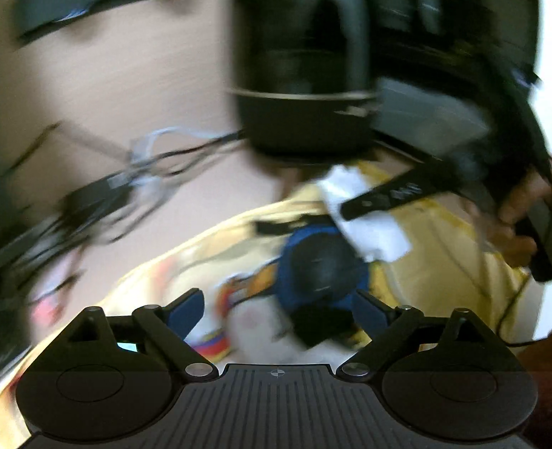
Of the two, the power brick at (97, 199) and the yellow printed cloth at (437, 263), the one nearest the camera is the yellow printed cloth.
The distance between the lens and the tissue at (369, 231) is 0.231 m.
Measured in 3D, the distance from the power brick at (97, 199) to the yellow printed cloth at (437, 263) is 0.452 m.
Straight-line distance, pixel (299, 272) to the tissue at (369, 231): 0.077 m.
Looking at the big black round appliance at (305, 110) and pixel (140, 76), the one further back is pixel (140, 76).
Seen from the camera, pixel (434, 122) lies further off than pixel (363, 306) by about 0.202 m.
